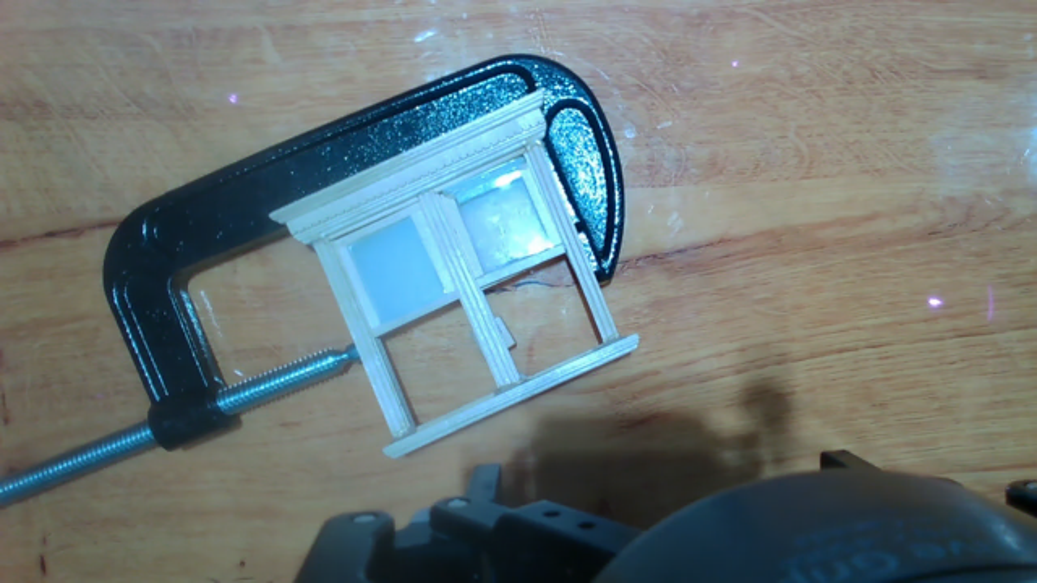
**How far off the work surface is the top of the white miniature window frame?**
Approx. 31 millimeters

